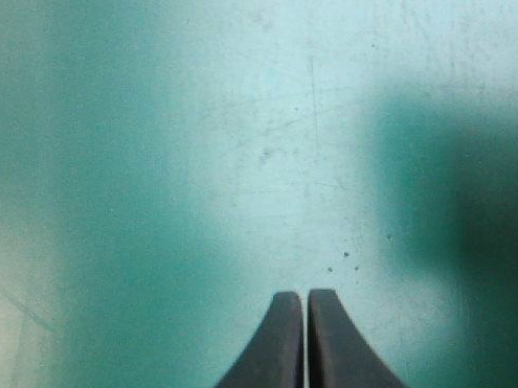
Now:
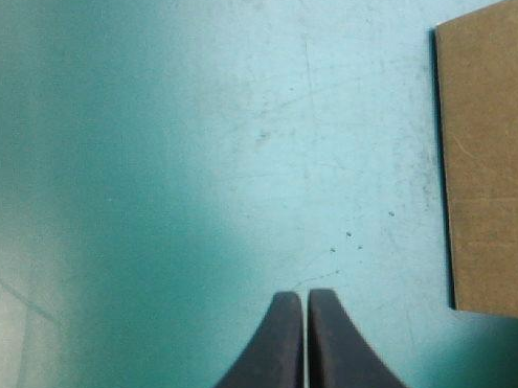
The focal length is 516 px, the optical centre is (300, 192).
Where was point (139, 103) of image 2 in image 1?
[146, 115]
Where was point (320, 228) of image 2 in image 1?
[318, 247]
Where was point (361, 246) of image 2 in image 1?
[358, 267]
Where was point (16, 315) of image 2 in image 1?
[11, 321]
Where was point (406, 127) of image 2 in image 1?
[407, 151]
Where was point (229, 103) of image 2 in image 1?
[234, 119]
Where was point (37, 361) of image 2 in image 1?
[29, 368]
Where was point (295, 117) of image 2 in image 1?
[299, 136]
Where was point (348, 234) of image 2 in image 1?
[346, 255]
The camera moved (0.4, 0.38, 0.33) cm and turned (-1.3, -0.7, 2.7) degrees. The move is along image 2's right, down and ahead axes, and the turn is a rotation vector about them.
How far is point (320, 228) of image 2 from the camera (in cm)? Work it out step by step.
Match in image 1: (318, 247)
Lens distortion: small
Without the rotation = (318, 247) rotated by (1.3, 0.7, -2.7) degrees = (327, 234)
Shift in x = 327 - 320 = 7 px, too small to triangulate
Depth: about 31.1 cm
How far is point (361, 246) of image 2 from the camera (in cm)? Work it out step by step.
Match in image 1: (358, 267)
Lens distortion: small
Without the rotation = (358, 267) rotated by (1.3, 0.7, -2.7) degrees = (367, 252)
Shift in x = 367 - 361 = 6 px, too small to triangulate
Depth: about 31.6 cm
